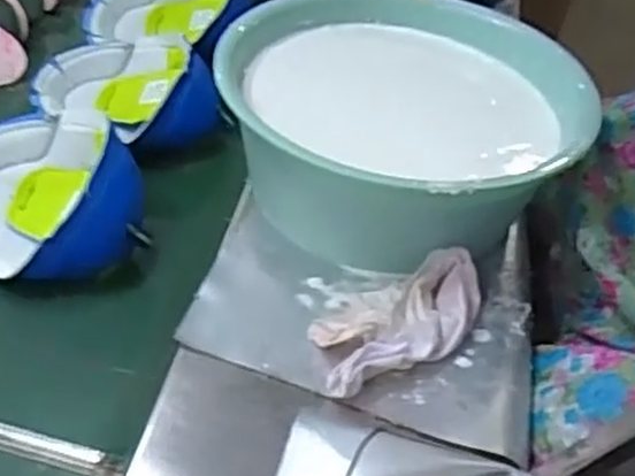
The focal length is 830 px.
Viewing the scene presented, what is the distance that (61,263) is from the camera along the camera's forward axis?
0.640 metres

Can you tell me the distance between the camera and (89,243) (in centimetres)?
64.3

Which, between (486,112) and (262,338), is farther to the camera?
(486,112)

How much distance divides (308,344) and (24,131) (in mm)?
323

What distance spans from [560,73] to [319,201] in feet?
0.866

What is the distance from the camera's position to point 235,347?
2.022ft

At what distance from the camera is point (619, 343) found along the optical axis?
0.667 meters

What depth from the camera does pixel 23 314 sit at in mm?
647

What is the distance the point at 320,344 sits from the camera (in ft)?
2.055

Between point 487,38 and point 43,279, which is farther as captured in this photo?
point 487,38

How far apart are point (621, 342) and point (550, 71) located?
0.261 meters

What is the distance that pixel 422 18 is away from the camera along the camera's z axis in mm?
804

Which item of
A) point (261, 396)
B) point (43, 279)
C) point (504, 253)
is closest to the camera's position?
point (261, 396)

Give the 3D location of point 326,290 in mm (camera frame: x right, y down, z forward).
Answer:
(7, 42, 678)

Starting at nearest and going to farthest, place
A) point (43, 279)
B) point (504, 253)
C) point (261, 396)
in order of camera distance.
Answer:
point (261, 396)
point (43, 279)
point (504, 253)

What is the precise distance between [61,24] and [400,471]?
711 mm

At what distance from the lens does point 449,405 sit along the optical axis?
60.0cm

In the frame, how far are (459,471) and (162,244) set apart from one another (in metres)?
0.316

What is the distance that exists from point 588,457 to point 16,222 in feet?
1.582

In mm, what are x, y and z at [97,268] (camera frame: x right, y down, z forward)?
(-178, 25, 662)

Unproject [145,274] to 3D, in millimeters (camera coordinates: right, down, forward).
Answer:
(-143, 30, 686)

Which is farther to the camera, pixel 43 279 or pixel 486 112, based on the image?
pixel 486 112

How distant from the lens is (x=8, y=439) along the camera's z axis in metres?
0.557
